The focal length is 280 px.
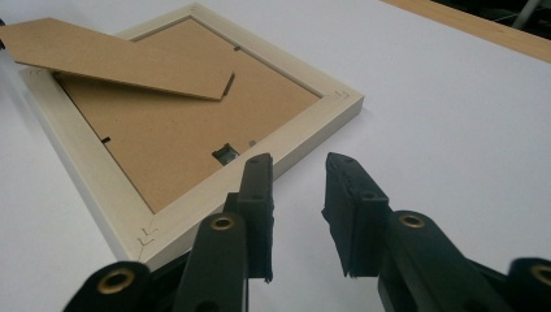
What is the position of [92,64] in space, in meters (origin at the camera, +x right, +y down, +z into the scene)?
(-0.149, -0.076, 0.230)

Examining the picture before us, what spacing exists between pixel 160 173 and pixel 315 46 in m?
0.213

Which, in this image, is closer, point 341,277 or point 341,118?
point 341,277

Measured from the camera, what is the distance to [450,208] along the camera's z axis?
18.4cm

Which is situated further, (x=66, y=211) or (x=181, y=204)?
(x=66, y=211)

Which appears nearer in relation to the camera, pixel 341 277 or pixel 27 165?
pixel 341 277

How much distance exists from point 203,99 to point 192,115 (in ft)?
0.063

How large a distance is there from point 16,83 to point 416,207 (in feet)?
1.238

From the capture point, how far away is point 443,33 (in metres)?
0.318

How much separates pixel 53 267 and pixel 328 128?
7.80 inches

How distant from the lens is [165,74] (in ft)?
0.795

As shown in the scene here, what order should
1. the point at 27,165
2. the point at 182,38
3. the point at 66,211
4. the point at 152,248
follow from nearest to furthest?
the point at 152,248 < the point at 66,211 < the point at 27,165 < the point at 182,38

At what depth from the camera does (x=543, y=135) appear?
221 mm

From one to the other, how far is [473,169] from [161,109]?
0.242m

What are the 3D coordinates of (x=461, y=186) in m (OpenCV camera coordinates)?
(0.130, 0.021, 0.194)

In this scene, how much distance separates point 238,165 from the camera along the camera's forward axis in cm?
18.7

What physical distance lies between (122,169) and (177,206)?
56 millimetres

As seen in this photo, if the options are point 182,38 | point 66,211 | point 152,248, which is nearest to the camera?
point 152,248

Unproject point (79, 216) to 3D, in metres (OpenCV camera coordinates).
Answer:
(-0.130, 0.040, 0.188)

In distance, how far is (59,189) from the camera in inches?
7.94

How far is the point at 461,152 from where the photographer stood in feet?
0.696

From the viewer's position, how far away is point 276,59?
0.263m

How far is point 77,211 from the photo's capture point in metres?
0.190
